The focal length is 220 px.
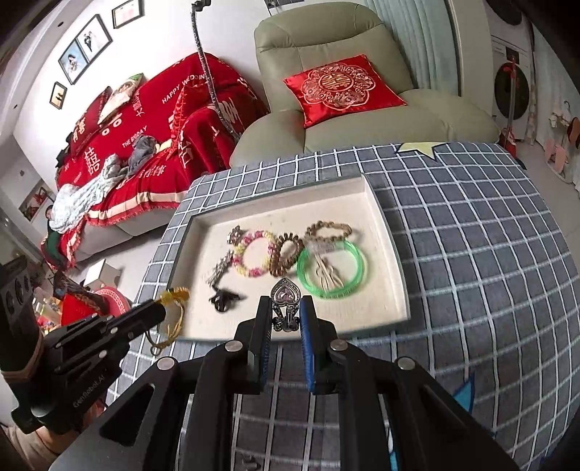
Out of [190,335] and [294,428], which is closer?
[294,428]

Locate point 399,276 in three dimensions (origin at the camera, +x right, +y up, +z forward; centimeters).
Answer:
(11.4, -2.9, 19.7)

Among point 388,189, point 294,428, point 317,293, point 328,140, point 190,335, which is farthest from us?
point 328,140

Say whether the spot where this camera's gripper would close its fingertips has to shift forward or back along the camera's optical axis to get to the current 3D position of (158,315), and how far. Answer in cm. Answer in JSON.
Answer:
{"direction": "forward", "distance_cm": 3.0}

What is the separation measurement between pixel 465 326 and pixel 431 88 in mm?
1192

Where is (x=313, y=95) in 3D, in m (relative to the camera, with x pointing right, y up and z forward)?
(0.115, 0.606, 0.733)

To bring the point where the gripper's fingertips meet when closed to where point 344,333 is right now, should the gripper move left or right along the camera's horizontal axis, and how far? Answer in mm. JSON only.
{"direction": "right", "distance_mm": 53}

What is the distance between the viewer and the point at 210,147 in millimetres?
822

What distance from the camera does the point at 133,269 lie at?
52.99 inches

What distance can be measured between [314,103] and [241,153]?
0.36 m

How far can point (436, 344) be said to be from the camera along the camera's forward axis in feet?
0.55

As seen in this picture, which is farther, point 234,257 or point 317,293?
point 234,257

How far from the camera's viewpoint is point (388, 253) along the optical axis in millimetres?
236

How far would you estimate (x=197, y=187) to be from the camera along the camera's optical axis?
0.48 m

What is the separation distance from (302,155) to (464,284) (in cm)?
36.9

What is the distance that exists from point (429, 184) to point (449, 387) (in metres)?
0.28

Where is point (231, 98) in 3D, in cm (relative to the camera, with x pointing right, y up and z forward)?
(-28.9, 81.8, 99.8)

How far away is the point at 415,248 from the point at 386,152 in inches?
8.76

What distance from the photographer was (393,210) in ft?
0.92

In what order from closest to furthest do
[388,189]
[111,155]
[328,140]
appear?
1. [388,189]
2. [328,140]
3. [111,155]

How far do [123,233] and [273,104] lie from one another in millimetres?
1292

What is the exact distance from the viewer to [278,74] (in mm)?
879

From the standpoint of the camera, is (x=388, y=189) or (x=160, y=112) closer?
(x=388, y=189)

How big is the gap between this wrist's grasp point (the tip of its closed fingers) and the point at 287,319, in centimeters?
0.9

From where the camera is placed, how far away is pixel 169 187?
969 millimetres

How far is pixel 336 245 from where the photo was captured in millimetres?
264

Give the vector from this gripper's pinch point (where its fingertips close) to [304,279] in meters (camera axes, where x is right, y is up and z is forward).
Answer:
(0.022, 0.001, 0.116)
